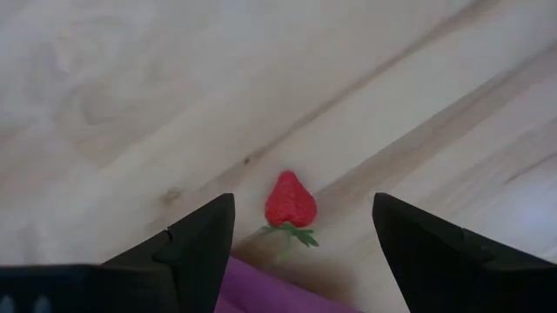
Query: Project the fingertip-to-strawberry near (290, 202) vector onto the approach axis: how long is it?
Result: 4.9 centimeters
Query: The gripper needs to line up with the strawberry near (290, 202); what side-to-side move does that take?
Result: left: 0.5 centimeters
